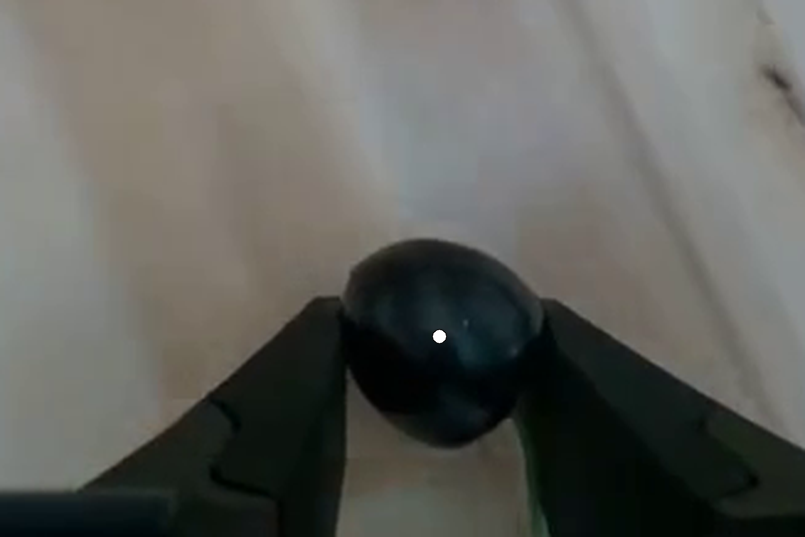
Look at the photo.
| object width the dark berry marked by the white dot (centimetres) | 2 |
